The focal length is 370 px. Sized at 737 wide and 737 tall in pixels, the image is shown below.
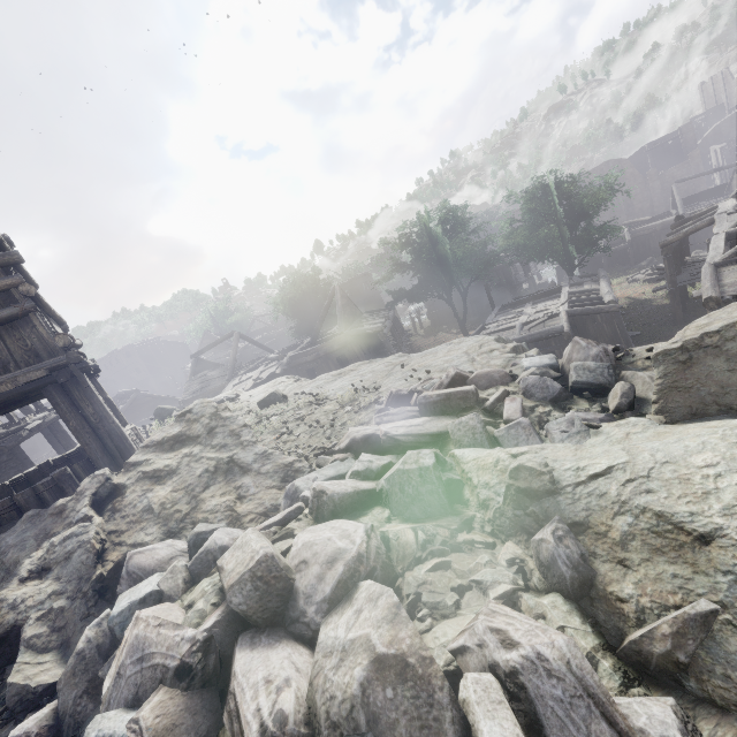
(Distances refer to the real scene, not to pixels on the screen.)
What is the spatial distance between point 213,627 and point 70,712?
1628 mm

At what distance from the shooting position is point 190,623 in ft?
7.95

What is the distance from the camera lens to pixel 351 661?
1.50m

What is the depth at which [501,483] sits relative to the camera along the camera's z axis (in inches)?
103

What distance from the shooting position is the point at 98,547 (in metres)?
3.94

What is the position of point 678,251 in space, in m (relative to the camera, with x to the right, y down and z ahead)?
(19.48, -7.33, 23.12)

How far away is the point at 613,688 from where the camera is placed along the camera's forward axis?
158cm

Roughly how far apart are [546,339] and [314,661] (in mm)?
19399

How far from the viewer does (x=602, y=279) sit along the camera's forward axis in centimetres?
2306

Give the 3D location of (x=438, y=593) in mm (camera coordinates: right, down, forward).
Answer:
(408, 1320, 2160)

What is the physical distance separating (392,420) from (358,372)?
555 cm

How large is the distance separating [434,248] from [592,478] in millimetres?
33984

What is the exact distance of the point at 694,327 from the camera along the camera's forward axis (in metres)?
3.30

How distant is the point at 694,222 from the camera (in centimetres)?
2036

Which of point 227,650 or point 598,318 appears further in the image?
point 598,318

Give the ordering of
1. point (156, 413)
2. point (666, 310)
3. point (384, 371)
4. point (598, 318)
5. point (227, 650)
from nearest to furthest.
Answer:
point (227, 650) → point (384, 371) → point (156, 413) → point (598, 318) → point (666, 310)

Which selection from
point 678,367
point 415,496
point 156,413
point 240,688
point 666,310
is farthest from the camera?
point 666,310

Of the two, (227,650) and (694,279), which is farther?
(694,279)

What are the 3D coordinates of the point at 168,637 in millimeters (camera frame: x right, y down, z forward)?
(-1120, 1508, 2066)

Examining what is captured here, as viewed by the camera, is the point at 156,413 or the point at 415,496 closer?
the point at 415,496

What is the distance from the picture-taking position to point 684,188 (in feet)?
184

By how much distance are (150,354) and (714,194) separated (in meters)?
79.2

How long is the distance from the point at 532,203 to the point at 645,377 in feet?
102
